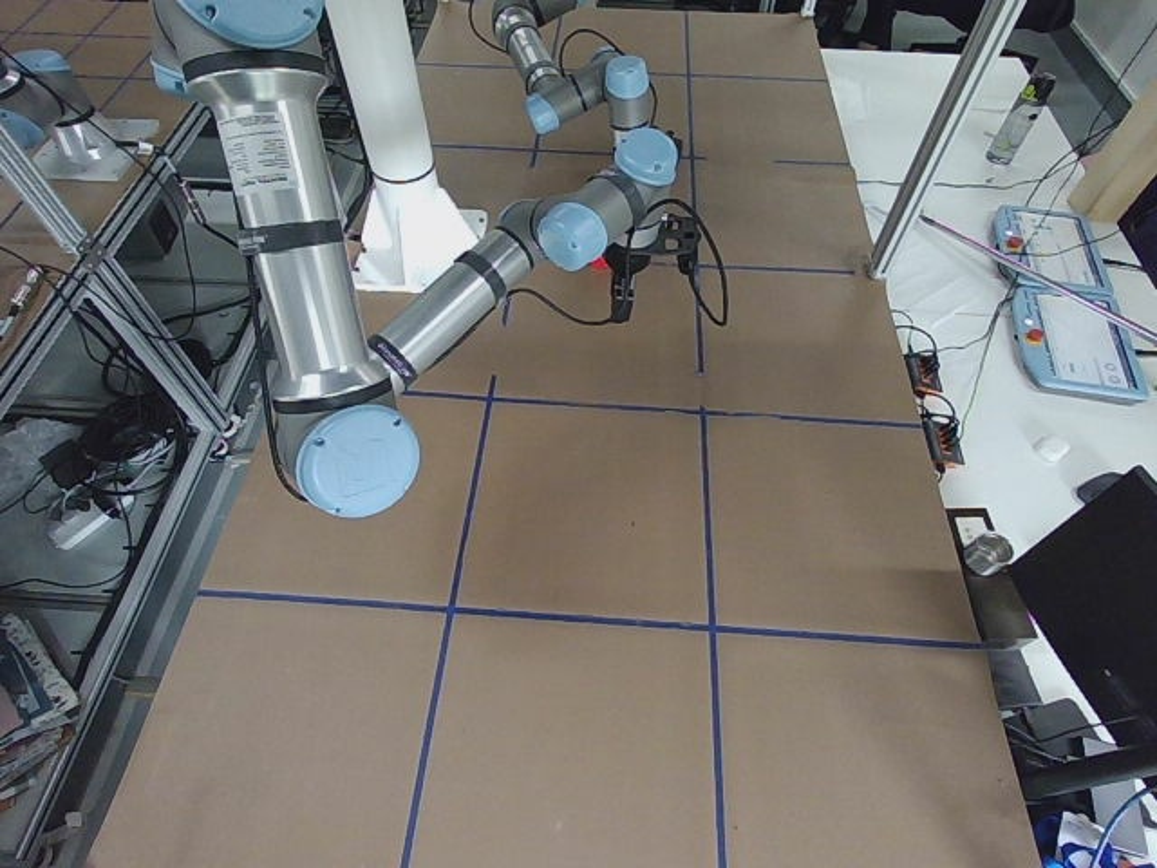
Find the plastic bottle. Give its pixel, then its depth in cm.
(1009, 141), 181.2 cm
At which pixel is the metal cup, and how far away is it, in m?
(986, 556), 1.086 m
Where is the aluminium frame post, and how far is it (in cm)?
(960, 109), 111.5 cm
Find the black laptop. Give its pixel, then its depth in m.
(1091, 590), 0.859 m
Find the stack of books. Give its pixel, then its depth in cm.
(38, 709), 153.3 cm
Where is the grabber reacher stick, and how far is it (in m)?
(1083, 301), 1.501 m
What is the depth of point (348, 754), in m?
0.910
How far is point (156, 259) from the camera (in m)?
2.531
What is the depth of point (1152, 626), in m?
0.775
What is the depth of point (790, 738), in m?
0.923
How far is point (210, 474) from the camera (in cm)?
211.1
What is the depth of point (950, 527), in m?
1.115
